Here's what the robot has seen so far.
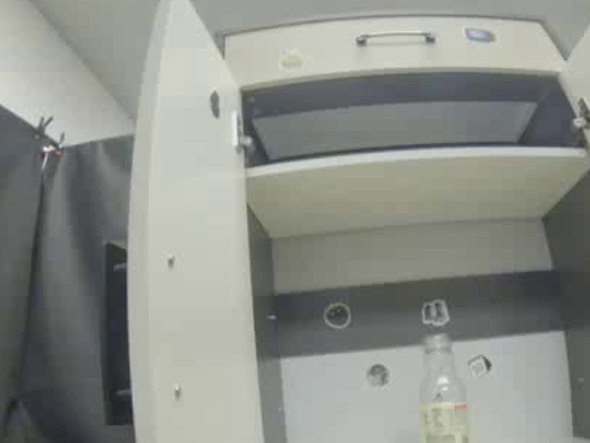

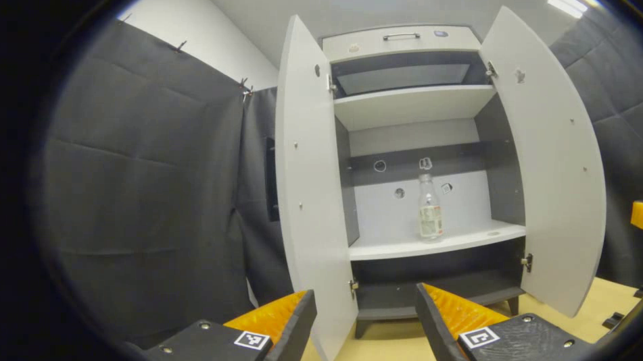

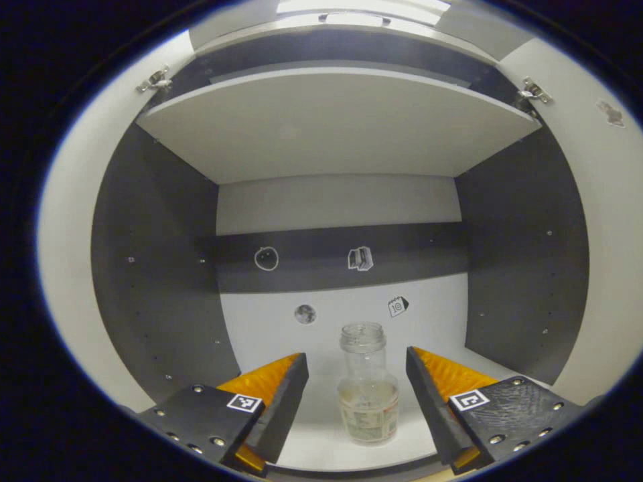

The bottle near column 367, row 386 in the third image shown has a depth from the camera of 6.0 inches.
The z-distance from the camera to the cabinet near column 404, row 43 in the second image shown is 21.0 inches.
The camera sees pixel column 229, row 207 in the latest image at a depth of 15.7 inches.
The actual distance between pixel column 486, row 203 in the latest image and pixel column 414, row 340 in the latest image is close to 13.4 inches.
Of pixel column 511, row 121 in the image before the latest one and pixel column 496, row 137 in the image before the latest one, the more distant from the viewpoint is pixel column 496, row 137 in the image before the latest one.
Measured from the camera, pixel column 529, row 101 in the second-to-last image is 11.2 inches away.
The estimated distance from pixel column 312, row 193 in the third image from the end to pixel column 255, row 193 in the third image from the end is 3.4 inches.
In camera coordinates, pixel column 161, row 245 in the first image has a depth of 13.0 inches.
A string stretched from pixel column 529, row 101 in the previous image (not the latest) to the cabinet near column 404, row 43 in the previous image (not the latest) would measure 17.7 inches.
